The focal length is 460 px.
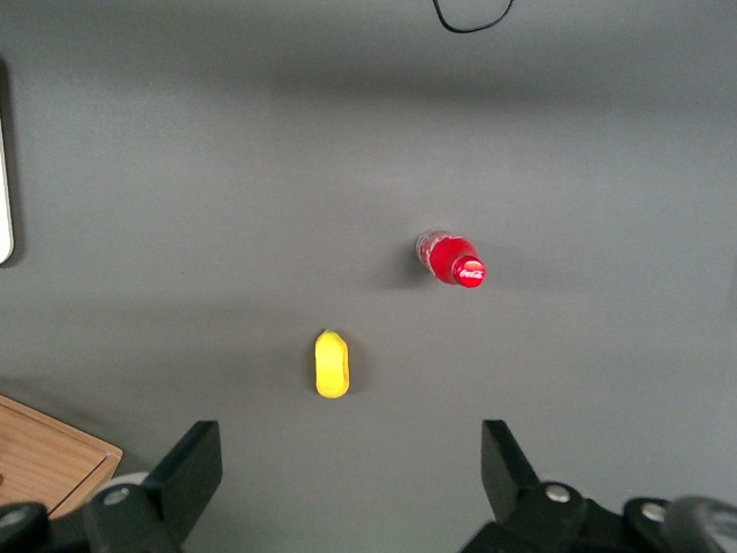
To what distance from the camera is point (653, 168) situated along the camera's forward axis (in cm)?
59.5

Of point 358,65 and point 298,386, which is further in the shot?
point 298,386

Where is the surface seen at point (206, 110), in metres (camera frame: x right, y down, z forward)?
(-0.204, -0.197, 0.554)

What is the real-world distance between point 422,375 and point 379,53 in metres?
0.42

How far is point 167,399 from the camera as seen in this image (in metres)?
0.62

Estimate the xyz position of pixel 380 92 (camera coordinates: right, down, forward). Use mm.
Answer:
(6, -221, 561)

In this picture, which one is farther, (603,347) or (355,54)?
(603,347)

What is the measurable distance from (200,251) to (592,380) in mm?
562

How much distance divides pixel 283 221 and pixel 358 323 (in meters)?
0.17

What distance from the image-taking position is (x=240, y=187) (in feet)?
1.88

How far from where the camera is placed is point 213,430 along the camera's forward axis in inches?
5.34

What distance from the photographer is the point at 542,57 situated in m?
0.56

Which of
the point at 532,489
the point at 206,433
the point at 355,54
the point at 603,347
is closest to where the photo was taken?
the point at 532,489

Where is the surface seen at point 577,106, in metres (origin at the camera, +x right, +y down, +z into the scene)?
(0.253, -0.209, 0.575)

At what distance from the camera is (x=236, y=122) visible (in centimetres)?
55.9

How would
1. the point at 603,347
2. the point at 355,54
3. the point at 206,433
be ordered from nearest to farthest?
1. the point at 206,433
2. the point at 355,54
3. the point at 603,347

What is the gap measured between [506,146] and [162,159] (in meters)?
0.43

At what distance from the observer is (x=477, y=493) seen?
2.301ft

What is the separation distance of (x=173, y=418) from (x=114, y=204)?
0.972 ft

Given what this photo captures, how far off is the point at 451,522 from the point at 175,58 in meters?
0.73

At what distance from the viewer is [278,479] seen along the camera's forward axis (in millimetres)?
655

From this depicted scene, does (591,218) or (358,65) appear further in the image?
(591,218)

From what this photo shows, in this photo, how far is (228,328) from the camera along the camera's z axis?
606 mm
